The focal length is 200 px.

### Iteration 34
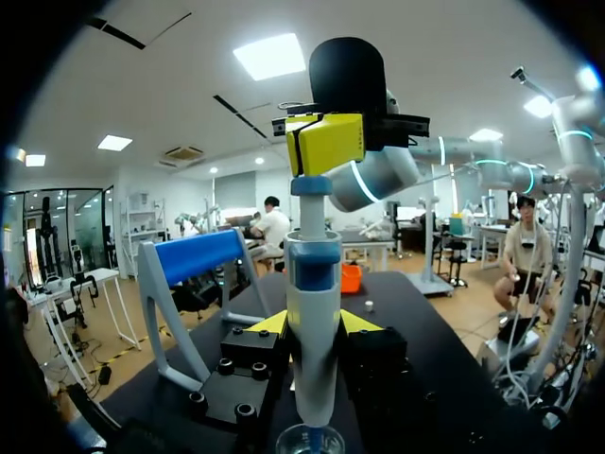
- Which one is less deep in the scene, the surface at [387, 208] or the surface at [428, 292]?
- The surface at [428, 292].
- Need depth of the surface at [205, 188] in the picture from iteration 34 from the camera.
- Roughly 589 cm.

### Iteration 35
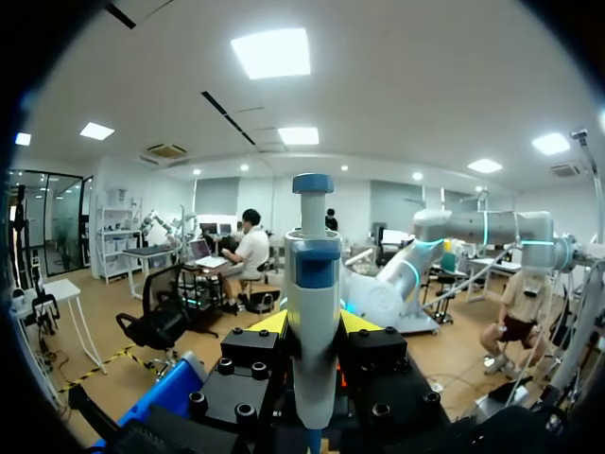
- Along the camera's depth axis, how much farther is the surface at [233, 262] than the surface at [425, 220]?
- Roughly 182 cm.
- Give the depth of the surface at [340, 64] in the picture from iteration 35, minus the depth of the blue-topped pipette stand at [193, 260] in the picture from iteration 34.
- 98 cm.

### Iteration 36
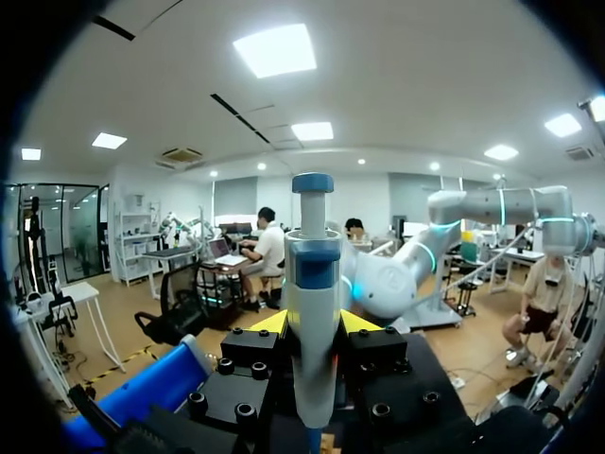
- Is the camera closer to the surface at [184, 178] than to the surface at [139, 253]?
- No.
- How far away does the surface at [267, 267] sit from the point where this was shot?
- Roughly 253 cm.
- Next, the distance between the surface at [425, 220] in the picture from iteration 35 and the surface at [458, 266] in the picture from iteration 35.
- Roughly 412 cm.

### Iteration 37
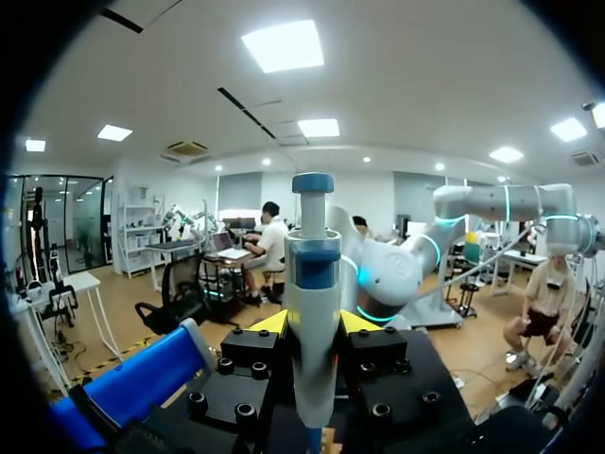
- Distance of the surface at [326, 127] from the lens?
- Roughly 281 cm.
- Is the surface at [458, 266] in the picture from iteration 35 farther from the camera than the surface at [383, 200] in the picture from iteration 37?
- No.
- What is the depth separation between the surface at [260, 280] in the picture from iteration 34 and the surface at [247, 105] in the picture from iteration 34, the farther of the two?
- Roughly 133 cm.
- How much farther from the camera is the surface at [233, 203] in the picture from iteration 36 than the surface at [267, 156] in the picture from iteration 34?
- 124 cm.
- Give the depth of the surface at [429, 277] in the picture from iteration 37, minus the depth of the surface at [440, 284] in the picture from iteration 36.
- 171 cm.
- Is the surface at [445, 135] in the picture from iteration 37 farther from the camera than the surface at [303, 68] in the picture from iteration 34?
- Yes.
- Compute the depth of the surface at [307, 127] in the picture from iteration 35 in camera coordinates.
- Roughly 266 cm.
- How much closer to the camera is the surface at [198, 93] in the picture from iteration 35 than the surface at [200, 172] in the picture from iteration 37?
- 354 cm.
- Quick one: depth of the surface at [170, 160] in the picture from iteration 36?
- Roughly 334 cm.
